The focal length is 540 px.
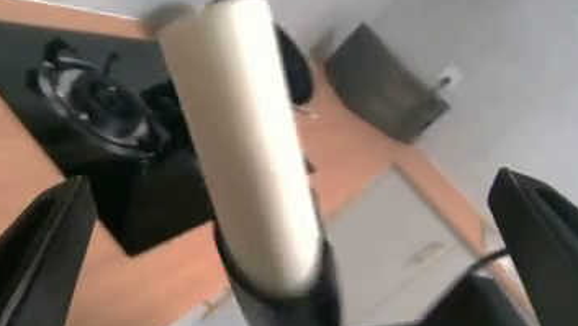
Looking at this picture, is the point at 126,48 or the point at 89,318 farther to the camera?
the point at 126,48

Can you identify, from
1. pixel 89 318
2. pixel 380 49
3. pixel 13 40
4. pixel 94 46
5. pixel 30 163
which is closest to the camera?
pixel 89 318

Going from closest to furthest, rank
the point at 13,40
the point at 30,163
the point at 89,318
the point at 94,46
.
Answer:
the point at 89,318, the point at 30,163, the point at 13,40, the point at 94,46

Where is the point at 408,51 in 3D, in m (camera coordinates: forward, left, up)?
(1.918, -0.413, 0.384)

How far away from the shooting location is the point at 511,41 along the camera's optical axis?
1803 millimetres

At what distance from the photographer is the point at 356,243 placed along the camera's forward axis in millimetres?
1596

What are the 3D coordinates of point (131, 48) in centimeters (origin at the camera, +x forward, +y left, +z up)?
(96.6, 28.7, 20.7)

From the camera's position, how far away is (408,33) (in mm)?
1915

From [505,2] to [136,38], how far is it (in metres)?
1.286

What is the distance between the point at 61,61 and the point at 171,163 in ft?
0.671

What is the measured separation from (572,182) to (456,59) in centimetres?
55.4

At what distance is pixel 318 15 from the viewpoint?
66.02 inches

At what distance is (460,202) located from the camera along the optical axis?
1.791 meters

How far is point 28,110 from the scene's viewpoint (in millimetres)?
624

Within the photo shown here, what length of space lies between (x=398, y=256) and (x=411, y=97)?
1.676 ft

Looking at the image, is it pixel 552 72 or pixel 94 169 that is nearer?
pixel 94 169

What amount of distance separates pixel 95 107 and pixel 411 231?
113.6 cm

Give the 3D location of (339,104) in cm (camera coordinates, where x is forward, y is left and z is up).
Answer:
(170.3, -15.6, 18.1)

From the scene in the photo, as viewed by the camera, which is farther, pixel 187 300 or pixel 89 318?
pixel 187 300

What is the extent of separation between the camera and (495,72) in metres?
1.828

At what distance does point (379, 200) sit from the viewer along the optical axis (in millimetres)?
1612

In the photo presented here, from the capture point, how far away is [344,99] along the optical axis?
174.4cm

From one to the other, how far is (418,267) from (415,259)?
28 mm
